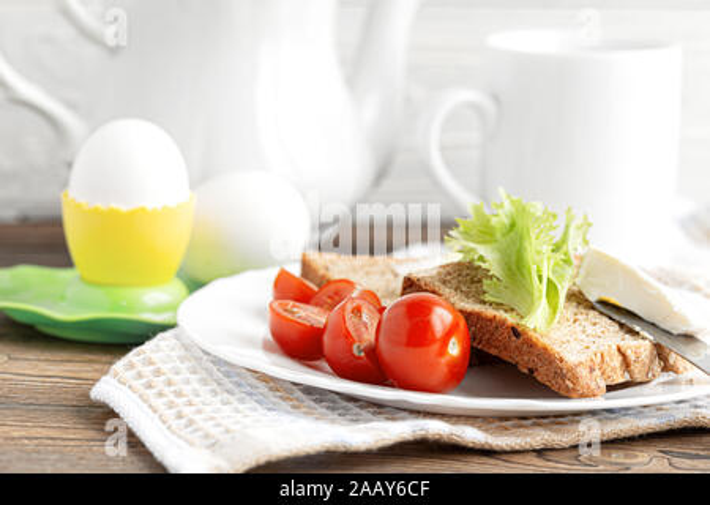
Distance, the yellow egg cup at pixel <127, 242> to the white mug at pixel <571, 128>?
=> Roughly 19.8 centimetres.
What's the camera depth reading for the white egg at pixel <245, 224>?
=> Roughly 64.8 centimetres.
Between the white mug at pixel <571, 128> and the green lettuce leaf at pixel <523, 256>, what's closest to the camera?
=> The green lettuce leaf.
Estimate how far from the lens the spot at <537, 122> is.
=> Roughly 67.3 centimetres.
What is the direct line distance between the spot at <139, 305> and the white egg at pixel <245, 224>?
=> Roughly 6.9 centimetres.
